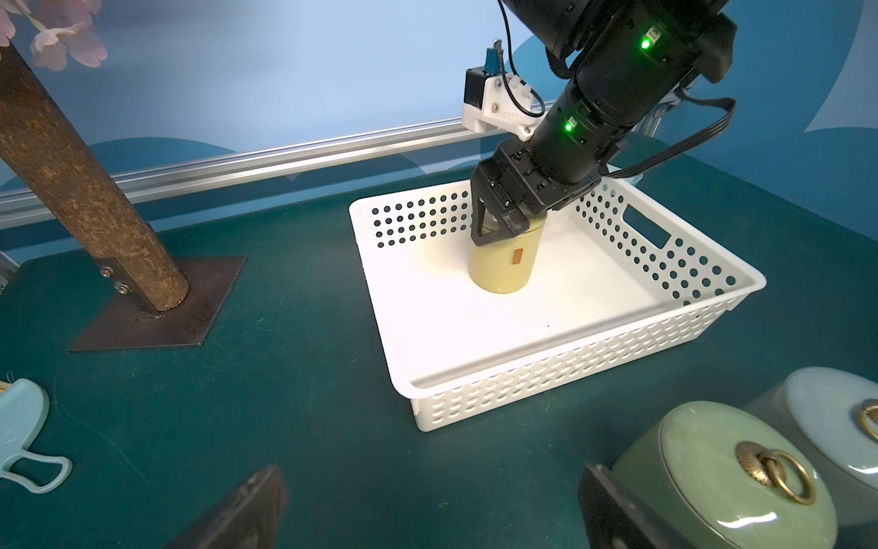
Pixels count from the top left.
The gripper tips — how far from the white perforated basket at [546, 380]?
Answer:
203 mm
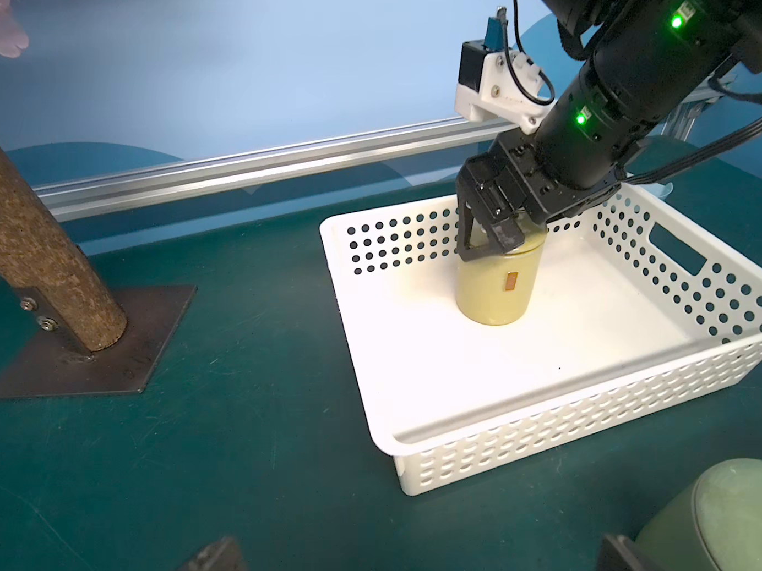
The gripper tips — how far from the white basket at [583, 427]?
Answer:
218 mm
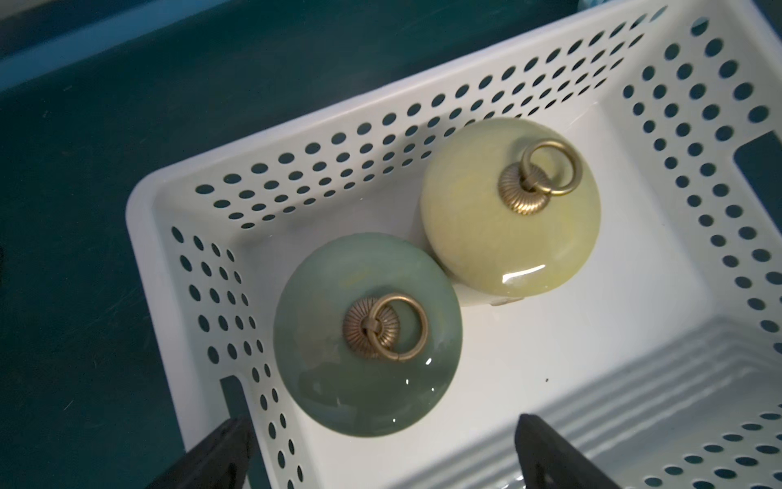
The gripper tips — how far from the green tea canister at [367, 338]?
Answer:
27 mm
